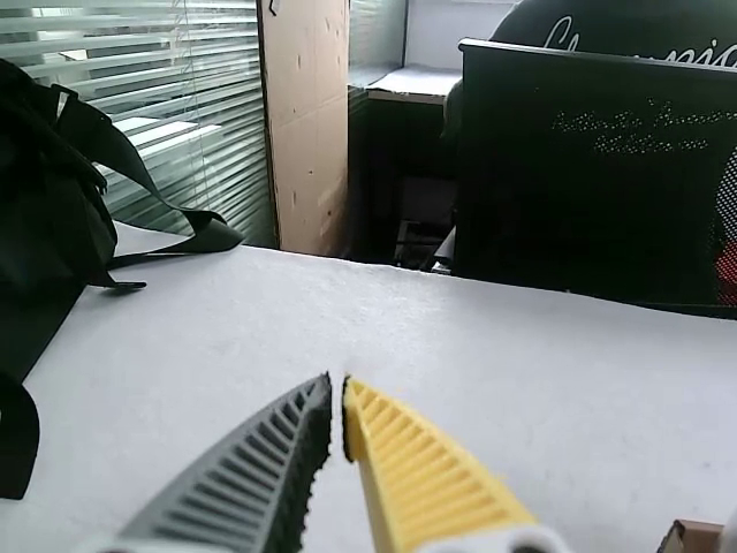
Prompt: If you measured from the camera, would pixel 139,370 or pixel 146,432 be closer?
Response: Pixel 146,432

Prompt: Is pixel 514,252 more than 36 centimetres from where the picture was taken? Reply YES or NO.
Response: YES

Prompt: Camera distance of pixel 103,418, in cm?
Response: About 32.0 centimetres

Prompt: How far does pixel 605,381 lie from the point of view of this shot, in cm?
Response: About 36.9 centimetres

